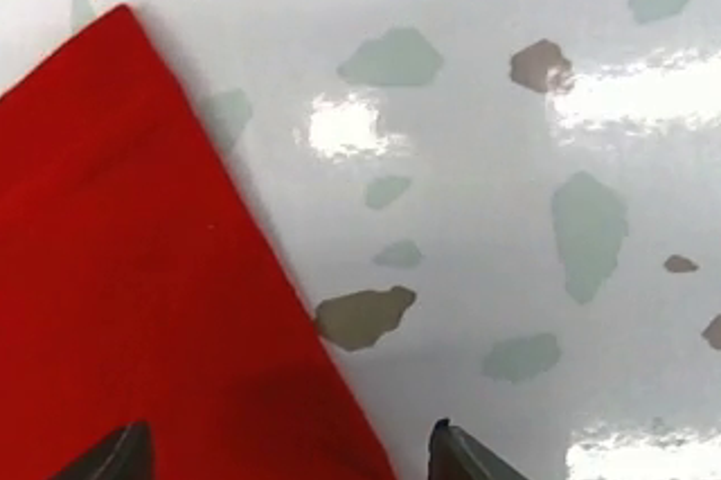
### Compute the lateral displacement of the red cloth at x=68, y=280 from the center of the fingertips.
4.1 cm left, more or less.

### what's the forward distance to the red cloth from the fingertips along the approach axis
3.4 cm ahead.

